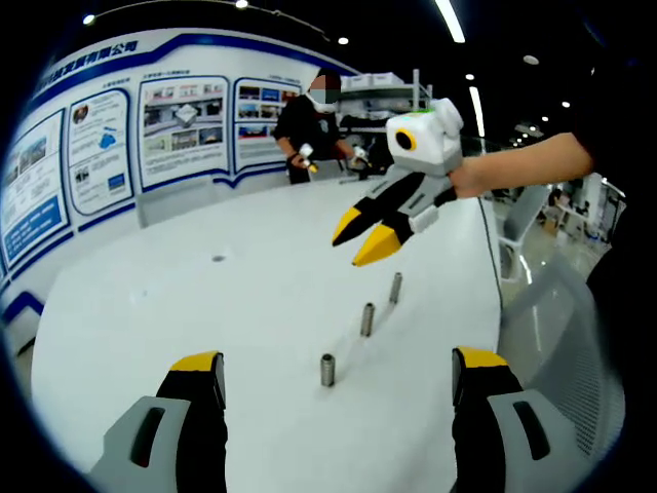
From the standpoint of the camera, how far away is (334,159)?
1.590 metres

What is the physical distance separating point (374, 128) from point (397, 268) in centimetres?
222.7

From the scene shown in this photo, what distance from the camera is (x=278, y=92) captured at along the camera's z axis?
79.36 inches

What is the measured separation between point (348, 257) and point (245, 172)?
2120 millimetres

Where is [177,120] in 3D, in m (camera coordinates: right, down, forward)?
(-1.431, -1.195, 1.318)

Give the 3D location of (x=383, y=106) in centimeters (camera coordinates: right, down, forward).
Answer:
(81.9, -242.7, 297.5)

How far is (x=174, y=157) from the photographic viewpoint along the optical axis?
4.775ft

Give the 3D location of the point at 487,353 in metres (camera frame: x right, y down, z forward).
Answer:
(0.077, 0.052, 0.081)

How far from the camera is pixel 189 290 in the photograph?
1.212 ft

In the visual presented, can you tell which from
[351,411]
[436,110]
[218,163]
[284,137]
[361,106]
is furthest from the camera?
[361,106]

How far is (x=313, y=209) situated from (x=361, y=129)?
6.243 ft

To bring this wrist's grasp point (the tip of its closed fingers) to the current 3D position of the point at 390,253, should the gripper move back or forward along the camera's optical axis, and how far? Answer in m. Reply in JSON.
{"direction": "forward", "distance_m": 0.097}

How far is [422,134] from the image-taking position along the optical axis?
0.176 m

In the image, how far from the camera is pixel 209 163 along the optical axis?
5.854ft

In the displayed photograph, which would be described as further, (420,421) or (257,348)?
(257,348)

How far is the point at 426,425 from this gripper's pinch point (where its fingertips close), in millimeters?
179

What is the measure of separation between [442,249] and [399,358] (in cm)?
40.3

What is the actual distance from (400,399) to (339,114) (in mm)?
3497

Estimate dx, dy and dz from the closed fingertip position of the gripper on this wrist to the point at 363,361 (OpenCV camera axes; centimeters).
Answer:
(3.6, 8.7, 14.7)

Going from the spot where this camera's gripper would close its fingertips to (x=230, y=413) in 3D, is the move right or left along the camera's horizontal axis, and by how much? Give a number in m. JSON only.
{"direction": "left", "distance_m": 0.123}

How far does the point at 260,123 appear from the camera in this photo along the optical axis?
2.036m

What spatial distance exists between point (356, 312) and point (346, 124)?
2584 millimetres

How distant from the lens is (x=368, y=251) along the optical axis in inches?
8.11

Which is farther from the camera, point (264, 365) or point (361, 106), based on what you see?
point (361, 106)

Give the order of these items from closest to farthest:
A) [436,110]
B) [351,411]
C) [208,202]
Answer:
1. [436,110]
2. [351,411]
3. [208,202]

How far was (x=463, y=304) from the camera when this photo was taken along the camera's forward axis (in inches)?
13.97
